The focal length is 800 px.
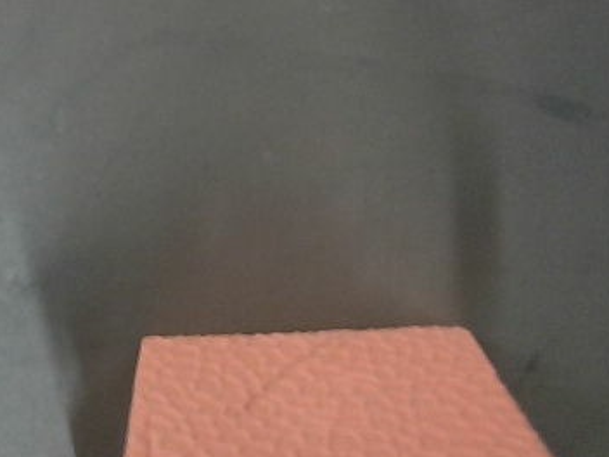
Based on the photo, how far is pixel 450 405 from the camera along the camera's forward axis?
126 mm

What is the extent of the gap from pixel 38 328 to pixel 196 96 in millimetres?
51

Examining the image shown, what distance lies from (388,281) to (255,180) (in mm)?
31

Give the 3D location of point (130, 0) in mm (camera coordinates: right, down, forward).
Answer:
(-28, -36, 126)

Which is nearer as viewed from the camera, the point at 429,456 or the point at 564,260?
the point at 429,456

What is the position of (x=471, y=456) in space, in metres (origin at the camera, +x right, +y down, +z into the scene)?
(0.023, 0.031, 0.114)

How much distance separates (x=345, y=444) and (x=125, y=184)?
5.7cm

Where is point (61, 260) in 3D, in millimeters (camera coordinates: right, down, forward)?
(-43, 6, 139)

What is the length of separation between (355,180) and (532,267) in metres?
0.04

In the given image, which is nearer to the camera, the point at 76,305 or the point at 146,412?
the point at 146,412

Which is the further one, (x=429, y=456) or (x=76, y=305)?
(x=76, y=305)

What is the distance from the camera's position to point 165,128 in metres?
0.13

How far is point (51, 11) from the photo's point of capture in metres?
0.12

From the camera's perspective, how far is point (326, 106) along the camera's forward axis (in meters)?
0.14

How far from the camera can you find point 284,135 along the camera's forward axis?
0.14 m

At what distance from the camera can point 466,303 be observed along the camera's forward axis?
151 millimetres

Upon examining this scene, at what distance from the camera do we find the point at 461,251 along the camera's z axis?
0.15 m

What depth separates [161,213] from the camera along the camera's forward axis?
13.8cm

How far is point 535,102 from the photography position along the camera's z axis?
14.0 cm
